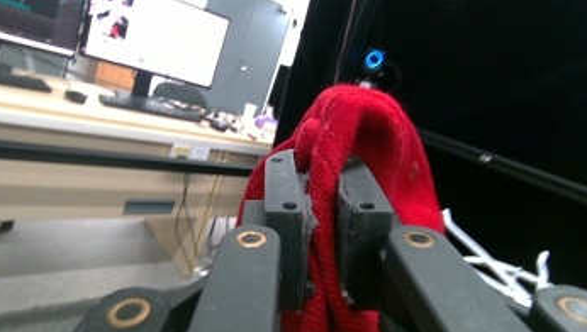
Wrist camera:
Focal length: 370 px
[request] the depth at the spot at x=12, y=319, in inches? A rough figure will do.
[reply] 46
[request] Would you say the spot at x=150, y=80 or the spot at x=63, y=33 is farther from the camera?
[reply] spot at x=150, y=80
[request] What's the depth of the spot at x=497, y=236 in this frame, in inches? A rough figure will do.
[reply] 42
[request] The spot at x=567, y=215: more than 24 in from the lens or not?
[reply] yes
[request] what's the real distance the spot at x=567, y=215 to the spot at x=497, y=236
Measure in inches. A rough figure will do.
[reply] 7
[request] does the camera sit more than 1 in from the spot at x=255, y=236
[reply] yes
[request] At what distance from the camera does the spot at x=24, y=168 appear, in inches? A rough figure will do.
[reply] 45
